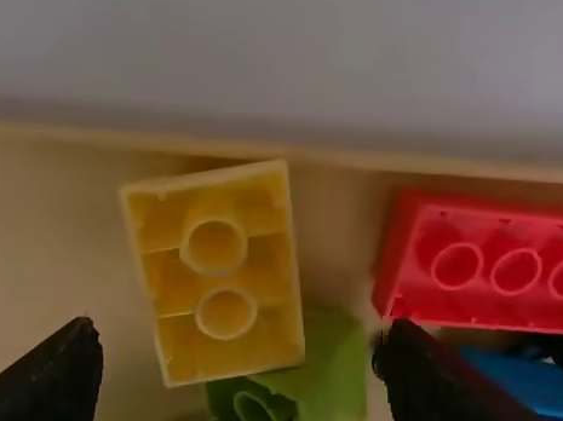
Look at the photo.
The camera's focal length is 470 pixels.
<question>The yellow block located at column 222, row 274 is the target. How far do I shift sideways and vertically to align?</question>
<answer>To aim the arm at the yellow block located at column 222, row 274, jog it 0.1 inches left and 0.5 inches up.</answer>
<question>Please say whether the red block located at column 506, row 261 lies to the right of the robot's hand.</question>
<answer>Yes.</answer>
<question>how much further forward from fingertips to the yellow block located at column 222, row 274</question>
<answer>To be level with the yellow block located at column 222, row 274, the gripper must still advance 0.3 inches.</answer>
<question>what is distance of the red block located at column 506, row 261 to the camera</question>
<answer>The z-distance from the camera to the red block located at column 506, row 261 is 4.6 inches.</answer>
